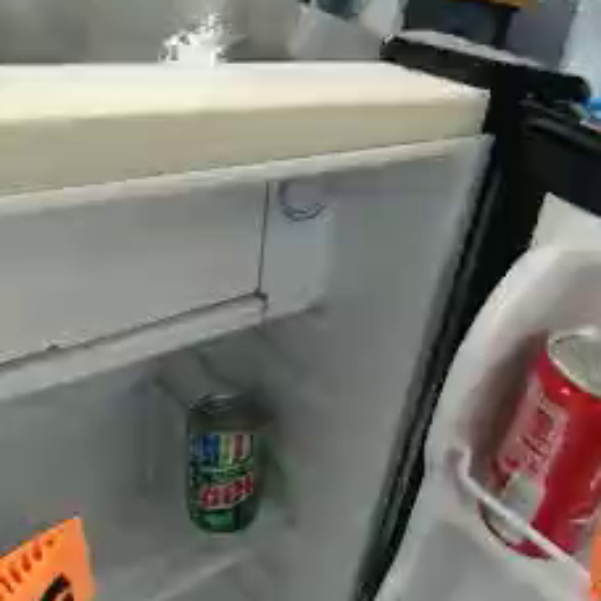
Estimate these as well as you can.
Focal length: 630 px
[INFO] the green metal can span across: 6.4 cm.
